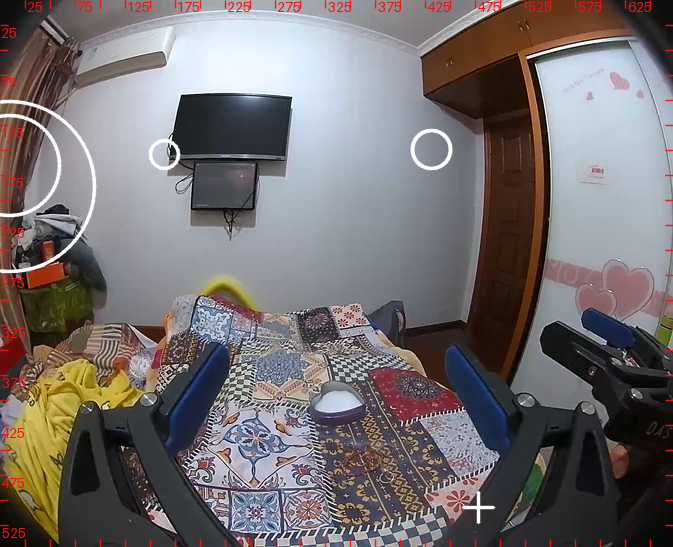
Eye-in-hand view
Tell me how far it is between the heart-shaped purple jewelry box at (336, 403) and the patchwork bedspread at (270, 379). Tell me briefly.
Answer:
15.7cm
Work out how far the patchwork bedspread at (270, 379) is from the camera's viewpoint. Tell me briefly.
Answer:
Its depth is about 50.4cm.
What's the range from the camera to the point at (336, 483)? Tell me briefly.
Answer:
Maybe 26.9cm.
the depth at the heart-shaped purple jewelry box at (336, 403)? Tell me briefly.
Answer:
I'd say 44.3cm.
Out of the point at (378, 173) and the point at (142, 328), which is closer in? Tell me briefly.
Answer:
The point at (142, 328).
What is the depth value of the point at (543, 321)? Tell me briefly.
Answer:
It's roughly 95.3cm from the lens.
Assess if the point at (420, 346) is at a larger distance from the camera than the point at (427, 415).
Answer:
Yes.
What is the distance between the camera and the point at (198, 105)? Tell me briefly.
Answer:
Somewhere near 114.9cm.
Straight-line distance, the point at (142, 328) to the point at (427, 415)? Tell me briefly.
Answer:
Somewhere around 110.6cm.
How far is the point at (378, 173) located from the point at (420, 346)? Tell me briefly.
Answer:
135.4cm or so.
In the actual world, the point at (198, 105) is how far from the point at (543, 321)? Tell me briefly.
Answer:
approx 223.5cm
